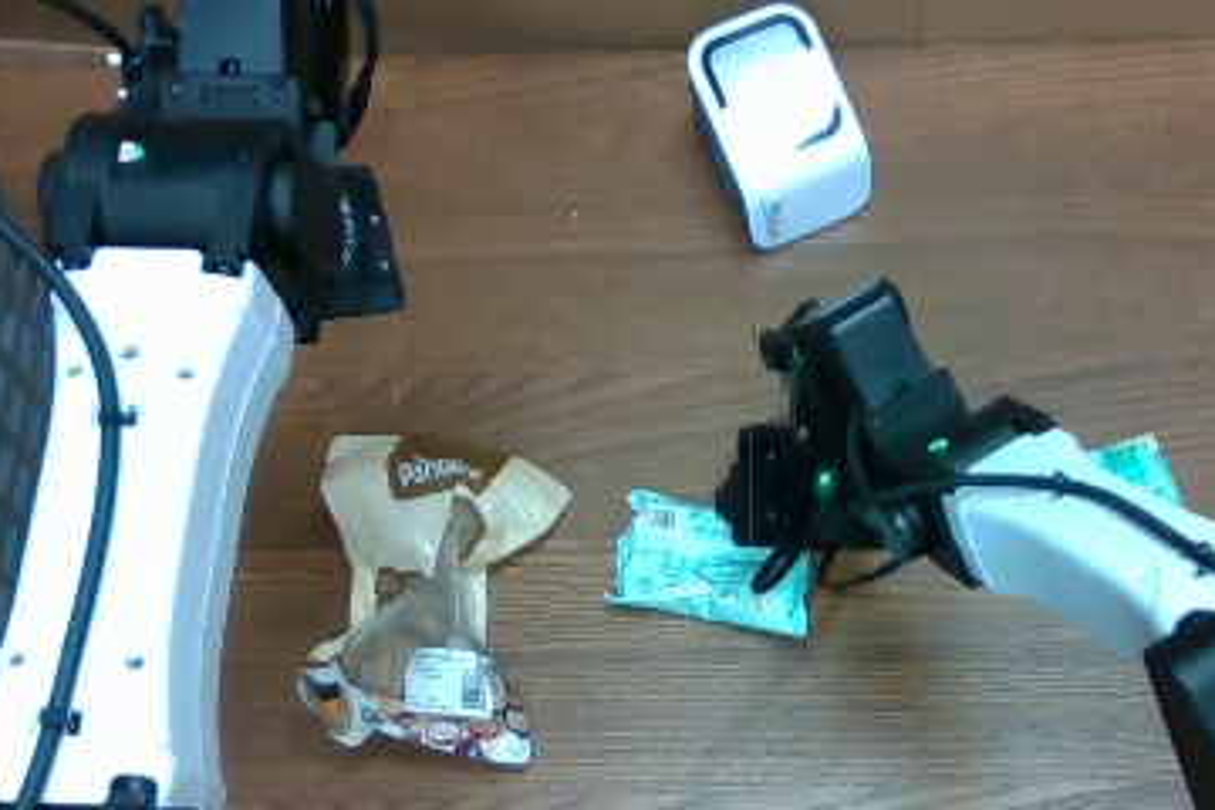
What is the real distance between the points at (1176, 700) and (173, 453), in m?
0.33
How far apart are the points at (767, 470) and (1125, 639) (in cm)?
29.6
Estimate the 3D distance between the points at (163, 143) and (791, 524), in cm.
42.0
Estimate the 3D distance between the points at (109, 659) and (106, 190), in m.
0.16
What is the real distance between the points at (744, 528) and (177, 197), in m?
0.40
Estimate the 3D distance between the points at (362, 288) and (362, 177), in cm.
6.0
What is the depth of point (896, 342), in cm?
73.9
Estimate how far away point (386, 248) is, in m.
0.72
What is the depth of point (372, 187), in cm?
71.8
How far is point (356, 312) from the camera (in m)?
0.69
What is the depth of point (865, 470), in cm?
78.4
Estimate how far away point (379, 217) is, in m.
0.71
